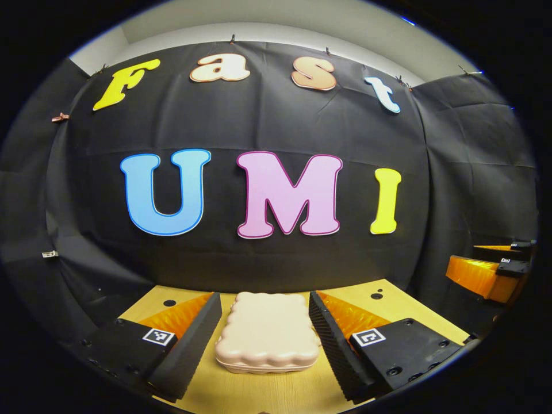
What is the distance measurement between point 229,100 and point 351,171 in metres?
0.56

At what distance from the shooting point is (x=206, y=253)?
2.064 ft

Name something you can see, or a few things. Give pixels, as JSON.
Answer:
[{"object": "closed suitcase", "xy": [267, 336]}, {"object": "desk", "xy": [267, 394]}]

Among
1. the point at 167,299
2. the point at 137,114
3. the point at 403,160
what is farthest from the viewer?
the point at 403,160

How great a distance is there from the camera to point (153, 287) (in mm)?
656

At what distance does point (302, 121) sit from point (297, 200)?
0.34 meters

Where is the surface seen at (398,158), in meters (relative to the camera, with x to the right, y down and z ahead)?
(0.576, -0.262, 0.710)

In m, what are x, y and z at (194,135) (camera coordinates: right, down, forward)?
(-0.284, -0.286, 0.568)

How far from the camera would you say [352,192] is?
0.68 m

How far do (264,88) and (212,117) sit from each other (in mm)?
247

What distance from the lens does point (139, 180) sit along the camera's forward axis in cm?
53.7

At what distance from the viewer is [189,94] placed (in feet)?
1.78

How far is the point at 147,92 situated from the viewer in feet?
1.64

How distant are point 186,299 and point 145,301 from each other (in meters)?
0.19

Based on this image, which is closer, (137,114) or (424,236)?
(137,114)

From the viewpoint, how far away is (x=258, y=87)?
1.929ft

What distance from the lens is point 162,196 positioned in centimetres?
56.4

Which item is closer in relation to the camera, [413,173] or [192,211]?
[192,211]
